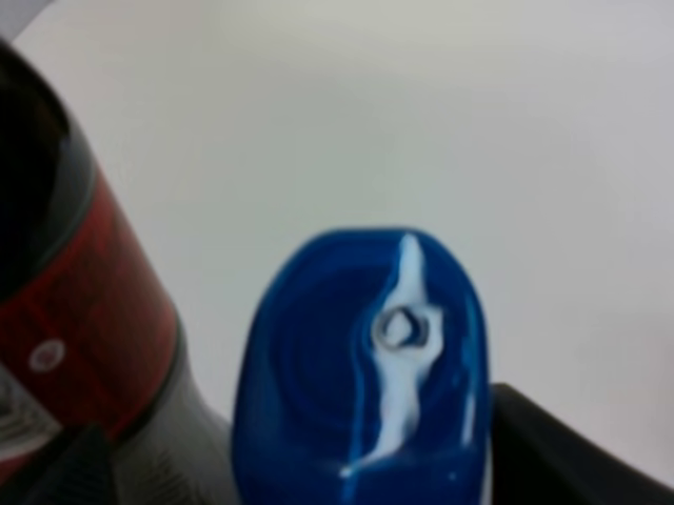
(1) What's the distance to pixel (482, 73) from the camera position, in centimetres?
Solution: 37.8 centimetres
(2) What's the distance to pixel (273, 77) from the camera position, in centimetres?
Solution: 38.4 centimetres
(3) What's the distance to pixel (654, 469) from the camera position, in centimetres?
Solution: 21.6 centimetres
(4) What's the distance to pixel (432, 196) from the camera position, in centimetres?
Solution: 30.6 centimetres
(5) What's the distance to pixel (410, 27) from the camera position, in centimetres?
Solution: 41.4 centimetres
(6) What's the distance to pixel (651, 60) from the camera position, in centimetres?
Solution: 37.8 centimetres
